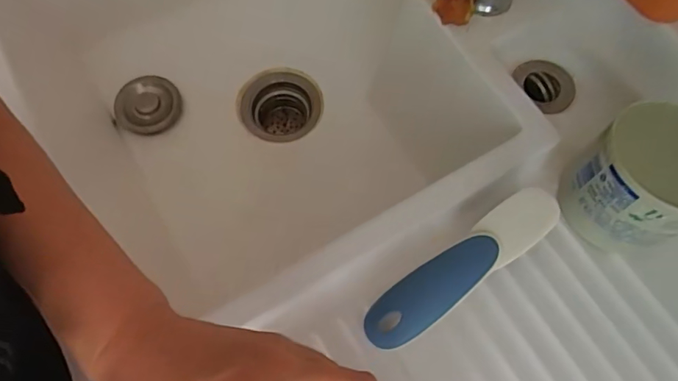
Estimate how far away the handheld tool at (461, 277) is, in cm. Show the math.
Opposite edges: (368, 339), (553, 197)
True size across the view ≈ 17.3 cm
Apparent size = √((553 - 368)² + (339 - 197)²) = 233 px
Focal length ≈ 490 px
Depth = focal length × true size / apparent size = 490 × 17.3 / 233 = 36.4 cm
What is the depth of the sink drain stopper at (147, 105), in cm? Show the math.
Opposite edges: (113, 105), (182, 105)
True size across the view ≈ 9.2 cm
Apparent size = 182 - 113 = 69 px
Depth = focal length × true size / apparent size = 490 × 9.2 / 69 = 65.3 cm
